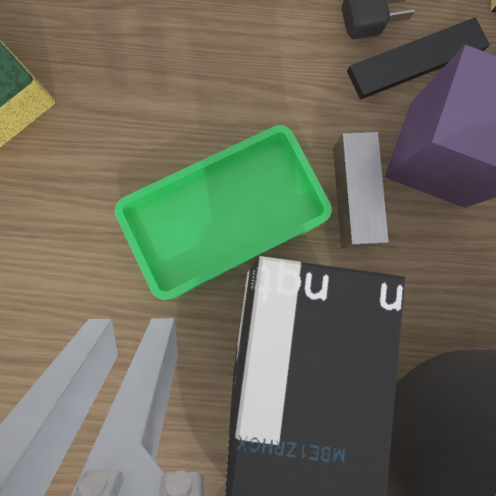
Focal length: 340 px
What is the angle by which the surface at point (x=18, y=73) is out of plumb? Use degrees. 89
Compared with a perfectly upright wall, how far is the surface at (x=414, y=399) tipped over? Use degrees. 10
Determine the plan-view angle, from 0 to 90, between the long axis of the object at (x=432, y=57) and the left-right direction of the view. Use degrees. 23
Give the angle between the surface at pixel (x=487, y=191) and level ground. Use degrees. 90
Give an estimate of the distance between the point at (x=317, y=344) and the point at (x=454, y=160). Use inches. 5
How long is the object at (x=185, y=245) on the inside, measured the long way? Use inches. 4
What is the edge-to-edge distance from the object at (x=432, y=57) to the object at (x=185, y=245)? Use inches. 2
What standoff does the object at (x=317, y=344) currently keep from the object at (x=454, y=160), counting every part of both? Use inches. 3
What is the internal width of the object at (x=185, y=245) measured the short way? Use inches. 2
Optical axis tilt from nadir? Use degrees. 6
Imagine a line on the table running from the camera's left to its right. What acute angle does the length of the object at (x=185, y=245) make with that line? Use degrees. 27
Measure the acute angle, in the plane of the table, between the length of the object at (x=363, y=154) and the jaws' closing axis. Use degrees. 87
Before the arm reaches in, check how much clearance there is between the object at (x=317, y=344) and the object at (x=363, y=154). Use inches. 1
